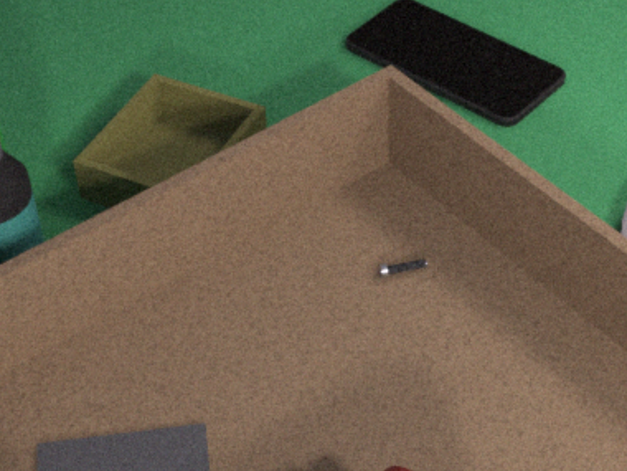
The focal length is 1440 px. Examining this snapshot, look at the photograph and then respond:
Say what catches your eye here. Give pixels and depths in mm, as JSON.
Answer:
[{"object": "phone", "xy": [457, 61], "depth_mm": 1040}]

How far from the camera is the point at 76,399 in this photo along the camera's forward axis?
0.833 m

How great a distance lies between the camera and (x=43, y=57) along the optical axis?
3.531 feet

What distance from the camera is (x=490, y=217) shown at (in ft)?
2.949

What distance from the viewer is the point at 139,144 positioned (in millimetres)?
995

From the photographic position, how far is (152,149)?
991 mm

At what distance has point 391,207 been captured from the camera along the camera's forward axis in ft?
3.085

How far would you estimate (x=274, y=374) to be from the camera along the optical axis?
0.841m

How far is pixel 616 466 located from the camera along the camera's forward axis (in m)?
0.785
